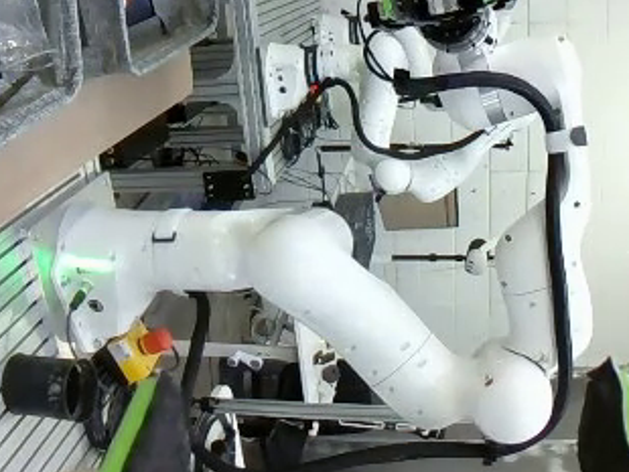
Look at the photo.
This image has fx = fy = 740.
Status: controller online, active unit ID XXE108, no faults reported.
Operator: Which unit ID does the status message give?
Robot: XXE108
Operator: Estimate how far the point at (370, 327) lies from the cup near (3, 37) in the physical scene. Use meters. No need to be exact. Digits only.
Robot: 0.5
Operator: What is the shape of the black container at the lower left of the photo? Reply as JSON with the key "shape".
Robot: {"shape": "cylinder"}
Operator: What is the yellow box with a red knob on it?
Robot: An emergency stop button
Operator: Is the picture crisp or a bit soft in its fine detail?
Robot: The picture is a bit soft, with fine detail looking slightly blurred.
